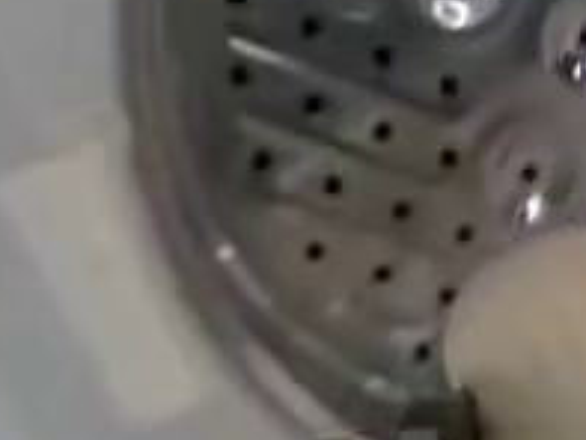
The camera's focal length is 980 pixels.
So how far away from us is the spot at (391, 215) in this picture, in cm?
Relative to the camera, the spot at (391, 215) sits at a depth of 33.5 centimeters.
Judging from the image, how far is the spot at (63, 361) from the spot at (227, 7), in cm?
The distance separating the spot at (63, 361) and the spot at (227, 7) is roughly 24.8 centimeters.
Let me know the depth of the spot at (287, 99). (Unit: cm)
The spot at (287, 99) lies at roughly 32.4 centimeters from the camera.
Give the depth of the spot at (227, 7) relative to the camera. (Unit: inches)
From where the picture was taken, the spot at (227, 7) is about 12.5 inches away.
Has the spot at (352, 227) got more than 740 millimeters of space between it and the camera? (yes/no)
No.
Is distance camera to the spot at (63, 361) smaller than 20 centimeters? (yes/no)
No.
